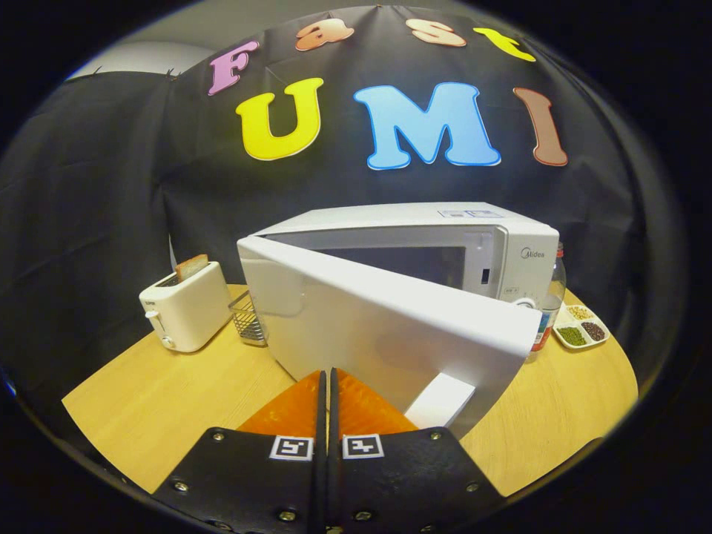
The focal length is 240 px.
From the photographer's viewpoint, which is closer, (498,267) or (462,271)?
(498,267)

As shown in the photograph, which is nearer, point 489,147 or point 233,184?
point 489,147

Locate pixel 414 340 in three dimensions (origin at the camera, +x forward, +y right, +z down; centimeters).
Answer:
(11.3, 3.0, 4.1)

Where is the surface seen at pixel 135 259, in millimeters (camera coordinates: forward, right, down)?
(610, -791, -45)

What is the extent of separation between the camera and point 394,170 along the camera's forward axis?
22.59 inches

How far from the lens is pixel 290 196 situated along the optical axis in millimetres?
656

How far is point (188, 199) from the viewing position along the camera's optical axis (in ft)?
2.31

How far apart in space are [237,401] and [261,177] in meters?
0.67

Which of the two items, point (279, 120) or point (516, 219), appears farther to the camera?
point (279, 120)

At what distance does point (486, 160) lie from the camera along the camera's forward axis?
1.612 feet

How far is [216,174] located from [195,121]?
31.5 cm

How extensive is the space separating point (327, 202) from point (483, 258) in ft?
1.60

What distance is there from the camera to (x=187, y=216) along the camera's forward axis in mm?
729

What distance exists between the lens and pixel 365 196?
2.025 ft

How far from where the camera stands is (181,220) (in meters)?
0.74

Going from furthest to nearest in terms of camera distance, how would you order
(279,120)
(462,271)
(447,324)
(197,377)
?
(279,120), (197,377), (462,271), (447,324)

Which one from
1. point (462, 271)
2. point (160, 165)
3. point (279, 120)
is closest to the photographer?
point (462, 271)

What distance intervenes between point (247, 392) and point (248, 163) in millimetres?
704

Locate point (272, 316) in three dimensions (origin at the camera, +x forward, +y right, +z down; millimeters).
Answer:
(265, -96, 66)

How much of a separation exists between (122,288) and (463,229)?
0.99 metres

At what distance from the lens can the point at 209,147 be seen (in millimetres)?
634

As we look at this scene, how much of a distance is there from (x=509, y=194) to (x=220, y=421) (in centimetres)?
79.1

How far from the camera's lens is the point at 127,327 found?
21.65 inches
